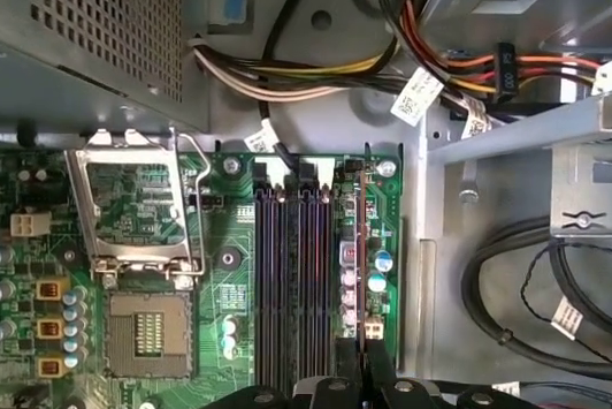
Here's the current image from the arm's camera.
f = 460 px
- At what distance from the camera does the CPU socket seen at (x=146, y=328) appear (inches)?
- It's about 8.5 in away.
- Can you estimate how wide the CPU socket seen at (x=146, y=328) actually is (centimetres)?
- 4.0 cm or so.
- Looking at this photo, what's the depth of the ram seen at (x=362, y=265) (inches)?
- That's 8.2 in.
